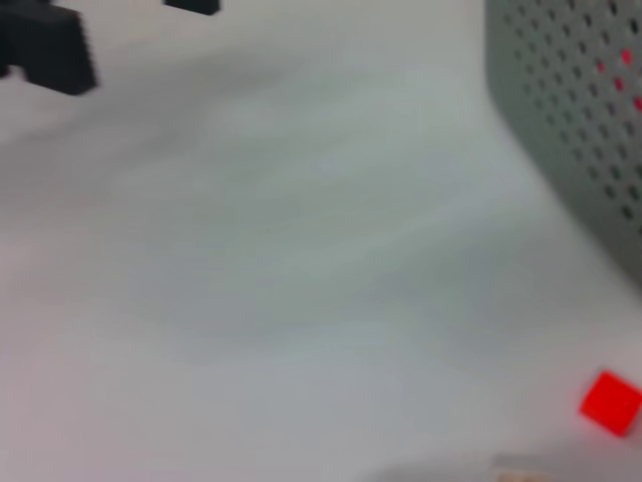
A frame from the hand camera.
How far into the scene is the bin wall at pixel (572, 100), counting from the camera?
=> 0.221m from the camera.
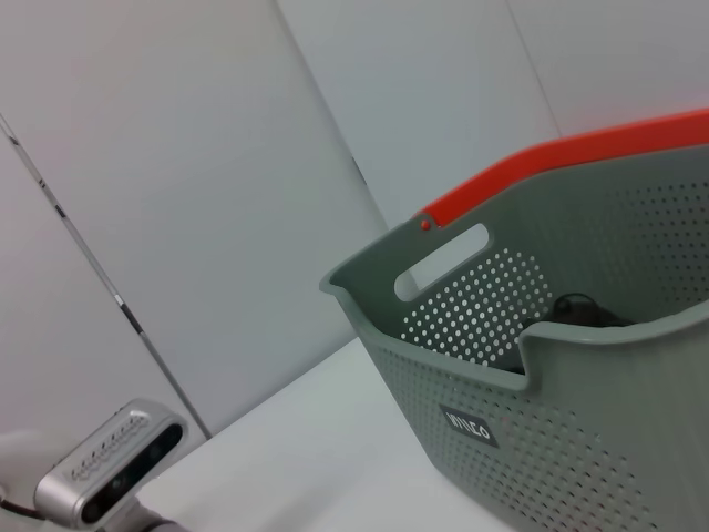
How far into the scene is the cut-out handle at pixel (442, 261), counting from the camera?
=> 0.916m from the camera.
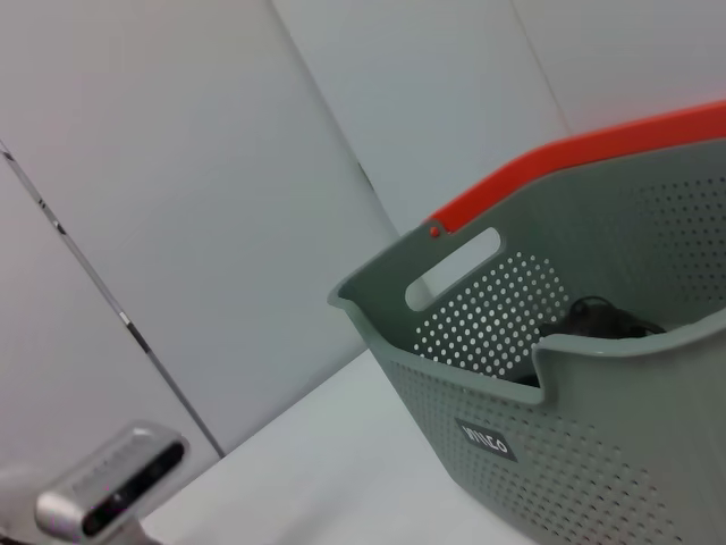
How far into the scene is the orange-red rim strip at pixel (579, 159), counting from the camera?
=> 0.586m from the camera.
